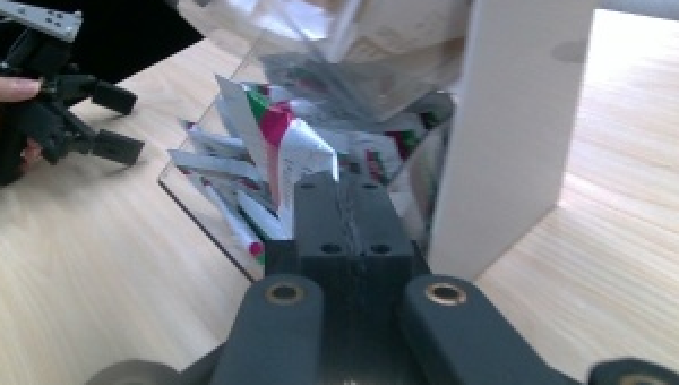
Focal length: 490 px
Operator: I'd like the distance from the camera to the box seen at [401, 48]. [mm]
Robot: 175
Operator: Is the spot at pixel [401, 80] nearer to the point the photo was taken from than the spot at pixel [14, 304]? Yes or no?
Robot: yes
